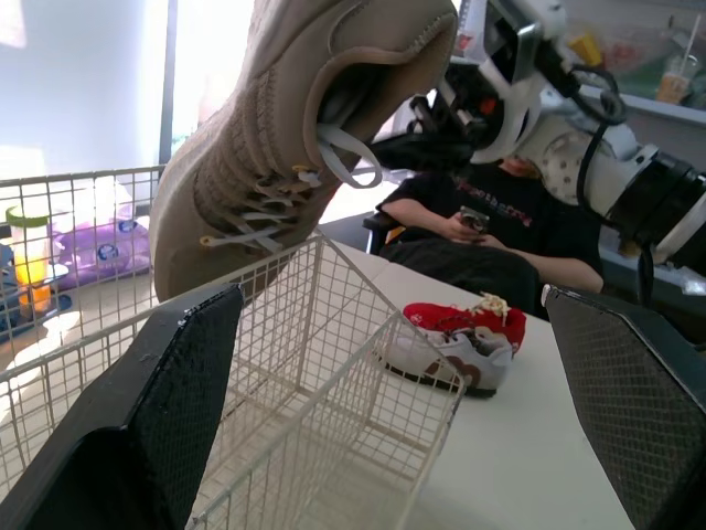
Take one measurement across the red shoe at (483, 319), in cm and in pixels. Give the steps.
Real size ≈ 13.0 cm
Edges: (431, 303), (524, 332)
Size in the image = √((524 - 431)² + (332 - 303)²) = 97 px
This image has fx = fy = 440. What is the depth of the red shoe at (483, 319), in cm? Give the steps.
Depth = focal length · real size / size in the image = 440 · 13.0 / 97 = 59.0 cm
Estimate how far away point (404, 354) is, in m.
0.50
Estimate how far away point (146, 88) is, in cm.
93.9
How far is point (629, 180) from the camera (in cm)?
31.0
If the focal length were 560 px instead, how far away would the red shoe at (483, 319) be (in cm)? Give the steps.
Depth = focal length · real size / size in the image = 560 · 13.0 / 97 = 75.1 cm
